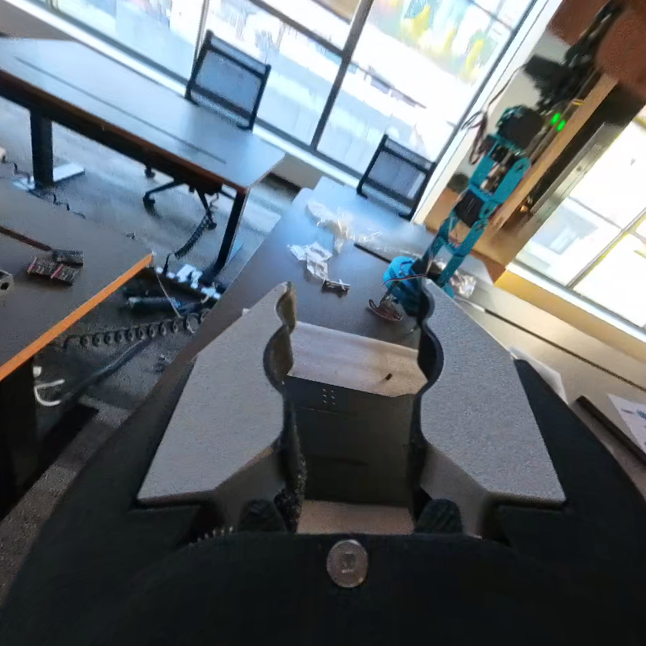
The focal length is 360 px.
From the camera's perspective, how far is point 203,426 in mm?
79

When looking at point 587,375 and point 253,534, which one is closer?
point 253,534

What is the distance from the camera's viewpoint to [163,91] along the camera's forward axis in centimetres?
204.9

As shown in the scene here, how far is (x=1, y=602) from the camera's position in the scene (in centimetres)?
97.3

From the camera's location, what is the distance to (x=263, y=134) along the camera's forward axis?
3349 millimetres

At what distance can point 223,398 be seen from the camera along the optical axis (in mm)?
85

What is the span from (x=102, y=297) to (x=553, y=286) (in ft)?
14.181

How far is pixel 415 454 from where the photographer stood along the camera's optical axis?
7.2 cm

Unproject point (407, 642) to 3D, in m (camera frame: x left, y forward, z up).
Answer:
(-0.011, 0.043, -0.039)

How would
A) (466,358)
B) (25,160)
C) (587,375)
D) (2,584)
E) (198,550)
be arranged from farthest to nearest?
(25,160) → (2,584) → (587,375) → (466,358) → (198,550)

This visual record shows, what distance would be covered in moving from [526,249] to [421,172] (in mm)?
2101

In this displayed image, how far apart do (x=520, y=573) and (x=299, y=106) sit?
396.3 centimetres

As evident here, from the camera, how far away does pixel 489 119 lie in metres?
2.609

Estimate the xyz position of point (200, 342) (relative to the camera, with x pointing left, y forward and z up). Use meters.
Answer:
(0.129, 0.405, -0.020)

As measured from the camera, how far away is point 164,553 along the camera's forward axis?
2.30 inches

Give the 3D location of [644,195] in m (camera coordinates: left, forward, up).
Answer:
(-3.249, 3.231, 1.291)

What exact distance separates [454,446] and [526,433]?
0.052 feet

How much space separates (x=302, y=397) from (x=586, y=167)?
338.5cm

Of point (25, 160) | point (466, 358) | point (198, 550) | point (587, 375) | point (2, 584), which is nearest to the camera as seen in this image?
point (198, 550)

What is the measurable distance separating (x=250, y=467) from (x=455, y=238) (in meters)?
0.508

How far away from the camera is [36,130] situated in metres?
1.956

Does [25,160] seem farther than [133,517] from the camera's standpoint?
Yes

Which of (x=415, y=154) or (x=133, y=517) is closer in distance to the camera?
(x=133, y=517)
